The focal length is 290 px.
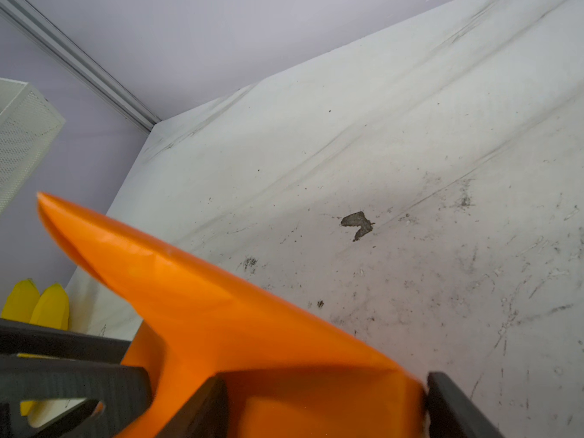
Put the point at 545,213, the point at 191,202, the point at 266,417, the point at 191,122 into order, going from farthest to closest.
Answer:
1. the point at 191,122
2. the point at 191,202
3. the point at 545,213
4. the point at 266,417

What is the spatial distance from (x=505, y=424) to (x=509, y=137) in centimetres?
18.7

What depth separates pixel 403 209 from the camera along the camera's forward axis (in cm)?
23.7

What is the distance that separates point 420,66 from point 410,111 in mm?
62

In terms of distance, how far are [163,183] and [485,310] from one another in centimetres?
49.4

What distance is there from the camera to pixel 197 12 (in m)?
0.464

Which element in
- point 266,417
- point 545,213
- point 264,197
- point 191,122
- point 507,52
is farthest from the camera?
point 191,122

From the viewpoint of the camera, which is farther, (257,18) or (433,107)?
(257,18)

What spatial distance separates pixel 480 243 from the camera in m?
0.191

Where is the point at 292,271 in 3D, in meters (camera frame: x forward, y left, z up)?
(0.274, -0.002, -0.046)

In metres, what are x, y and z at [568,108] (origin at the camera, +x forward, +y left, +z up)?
(0.197, -0.207, 0.077)

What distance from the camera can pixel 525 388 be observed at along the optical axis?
0.474 ft

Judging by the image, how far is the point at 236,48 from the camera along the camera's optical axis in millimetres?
491

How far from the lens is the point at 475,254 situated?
0.190m

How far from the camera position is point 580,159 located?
0.178 metres

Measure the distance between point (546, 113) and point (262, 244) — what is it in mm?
270

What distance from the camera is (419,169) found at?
0.808 ft

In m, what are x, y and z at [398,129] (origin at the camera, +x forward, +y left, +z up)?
(0.281, -0.106, 0.083)

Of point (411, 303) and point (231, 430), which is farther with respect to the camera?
point (411, 303)

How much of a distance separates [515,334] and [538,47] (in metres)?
0.233

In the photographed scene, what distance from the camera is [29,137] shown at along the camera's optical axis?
44.1 centimetres

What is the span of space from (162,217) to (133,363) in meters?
0.359

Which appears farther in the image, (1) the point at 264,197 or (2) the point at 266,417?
(1) the point at 264,197
